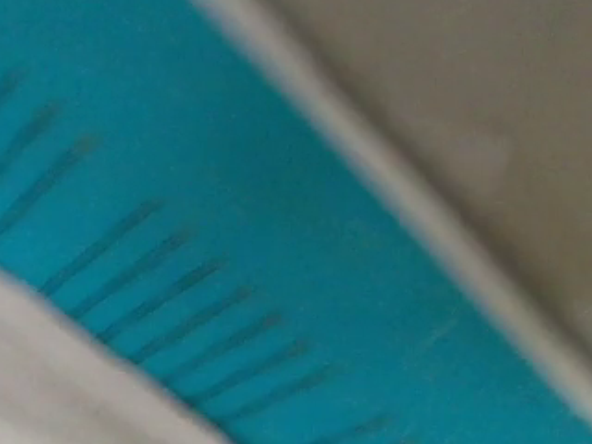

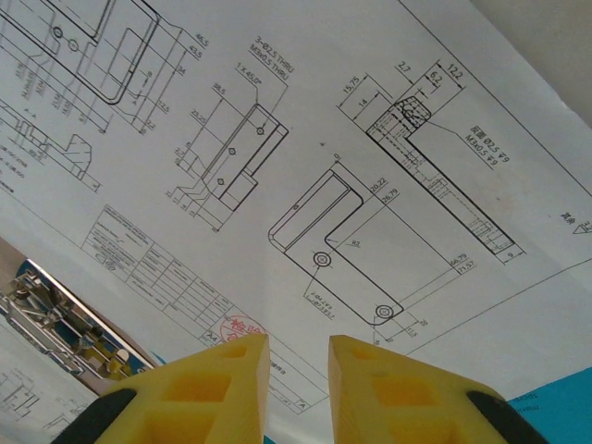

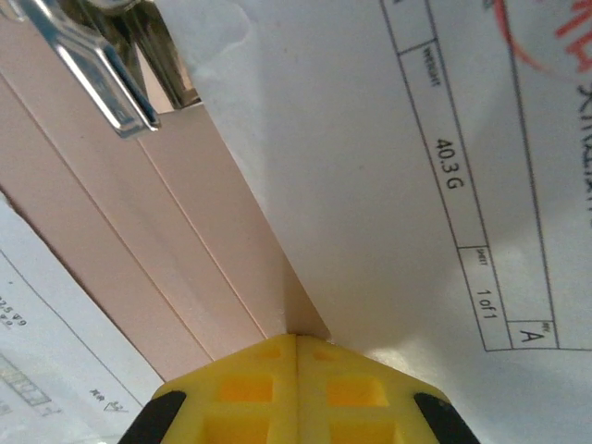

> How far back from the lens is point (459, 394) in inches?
The camera is separated from point (459, 394) by 3.3 in.
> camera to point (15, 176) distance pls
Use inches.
Seen from the camera, point (15, 176) lies at a depth of 3.4 in.
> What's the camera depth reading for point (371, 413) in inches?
In this image, the depth of point (371, 413) is roughly 2.3 in.
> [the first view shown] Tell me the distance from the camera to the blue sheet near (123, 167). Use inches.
The distance between the lens and the blue sheet near (123, 167) is 3.9 in.
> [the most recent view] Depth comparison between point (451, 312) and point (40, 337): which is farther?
When point (451, 312) and point (40, 337) are compared by camera distance, the farther is point (40, 337).
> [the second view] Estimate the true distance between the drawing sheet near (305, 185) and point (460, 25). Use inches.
Measured point to point, the drawing sheet near (305, 185) and point (460, 25) are 2.7 in apart.
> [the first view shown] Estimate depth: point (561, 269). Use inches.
Judging by eye, point (561, 269) is 3.6 in from the camera.
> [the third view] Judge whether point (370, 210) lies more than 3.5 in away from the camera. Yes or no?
No.
